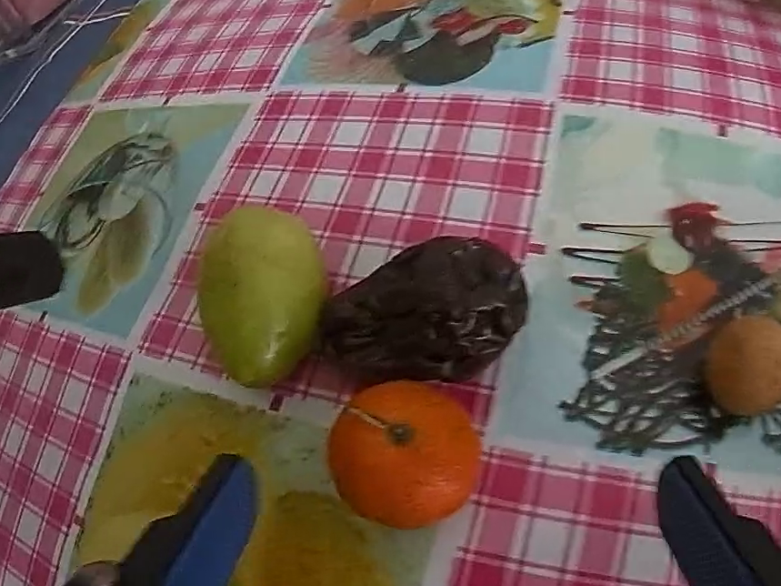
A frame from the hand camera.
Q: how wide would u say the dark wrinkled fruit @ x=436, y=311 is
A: Approximately 3.6 centimetres.
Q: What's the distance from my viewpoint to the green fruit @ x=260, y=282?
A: Approximately 13.9 centimetres.
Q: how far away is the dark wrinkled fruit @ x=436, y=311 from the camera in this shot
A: Depth: 13.4 centimetres.
